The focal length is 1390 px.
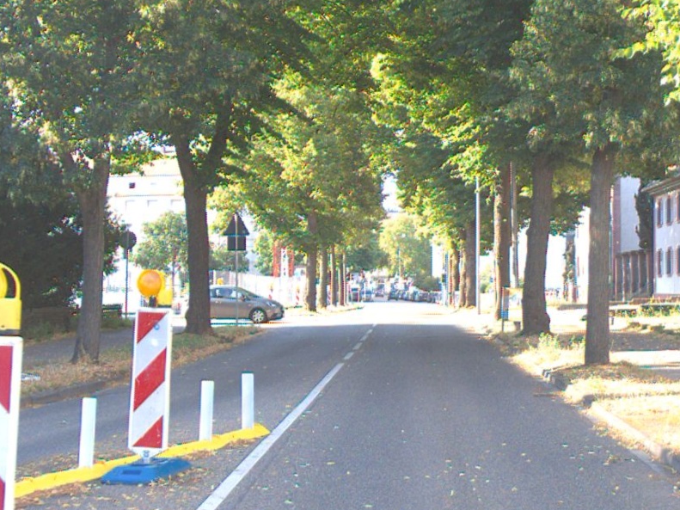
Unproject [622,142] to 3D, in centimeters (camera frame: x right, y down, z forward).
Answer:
(439, -167, 2127)

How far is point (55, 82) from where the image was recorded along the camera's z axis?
22090 mm

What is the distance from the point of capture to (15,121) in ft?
74.8

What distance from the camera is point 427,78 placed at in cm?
3987

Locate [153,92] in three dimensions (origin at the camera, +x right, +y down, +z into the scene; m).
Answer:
(-2.89, -2.42, 21.99)

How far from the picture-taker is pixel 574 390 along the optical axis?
1898cm

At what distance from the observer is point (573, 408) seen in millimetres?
17280

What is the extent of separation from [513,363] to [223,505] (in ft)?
59.0

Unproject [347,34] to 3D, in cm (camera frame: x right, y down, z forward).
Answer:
(23, -584, 3891)

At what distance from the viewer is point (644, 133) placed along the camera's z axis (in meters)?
21.4

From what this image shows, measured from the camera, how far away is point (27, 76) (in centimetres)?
2122

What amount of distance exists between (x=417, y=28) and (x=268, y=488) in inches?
1193

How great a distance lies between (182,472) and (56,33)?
12.7 metres

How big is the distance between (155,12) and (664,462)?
1236 centimetres

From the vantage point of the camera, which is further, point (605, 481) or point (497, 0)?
point (497, 0)

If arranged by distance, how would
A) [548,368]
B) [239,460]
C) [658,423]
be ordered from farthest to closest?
1. [548,368]
2. [658,423]
3. [239,460]

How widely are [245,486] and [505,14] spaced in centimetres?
2096

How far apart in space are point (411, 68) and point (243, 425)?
2496 cm

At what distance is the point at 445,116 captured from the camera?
152 feet

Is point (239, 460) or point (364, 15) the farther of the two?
point (364, 15)

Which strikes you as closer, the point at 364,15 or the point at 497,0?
the point at 497,0

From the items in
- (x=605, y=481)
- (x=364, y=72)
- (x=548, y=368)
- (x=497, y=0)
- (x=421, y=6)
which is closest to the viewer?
(x=605, y=481)

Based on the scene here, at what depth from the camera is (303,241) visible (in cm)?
7380
